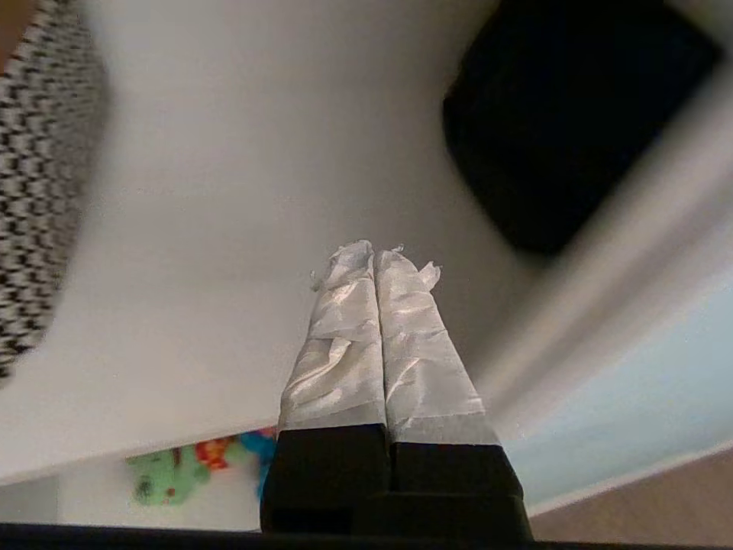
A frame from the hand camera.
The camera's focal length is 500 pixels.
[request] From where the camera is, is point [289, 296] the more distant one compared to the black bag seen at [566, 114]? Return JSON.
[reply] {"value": false}
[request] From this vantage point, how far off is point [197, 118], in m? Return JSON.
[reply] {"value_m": 0.652}
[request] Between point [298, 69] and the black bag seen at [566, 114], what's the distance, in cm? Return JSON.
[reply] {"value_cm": 33.7}
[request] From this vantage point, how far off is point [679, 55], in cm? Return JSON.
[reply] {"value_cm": 50.3}
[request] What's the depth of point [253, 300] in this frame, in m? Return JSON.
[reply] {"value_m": 0.482}
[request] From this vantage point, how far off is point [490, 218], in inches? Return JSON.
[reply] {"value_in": 25.2}
